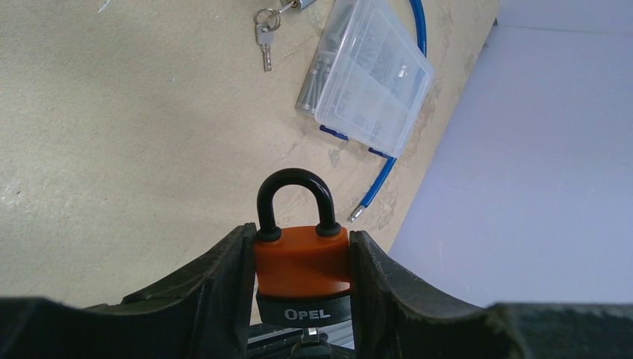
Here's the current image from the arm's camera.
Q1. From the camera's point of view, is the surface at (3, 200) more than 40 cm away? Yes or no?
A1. no

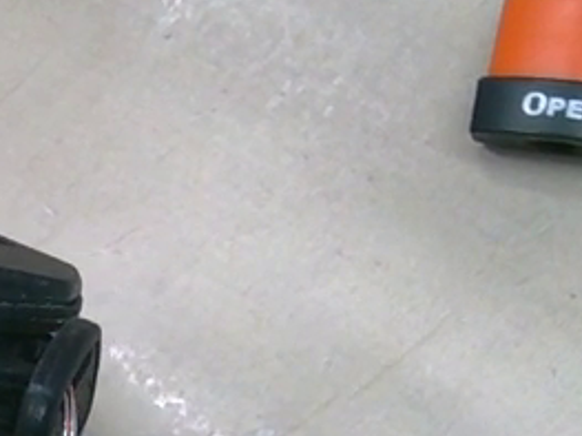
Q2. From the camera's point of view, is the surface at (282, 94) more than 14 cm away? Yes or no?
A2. yes

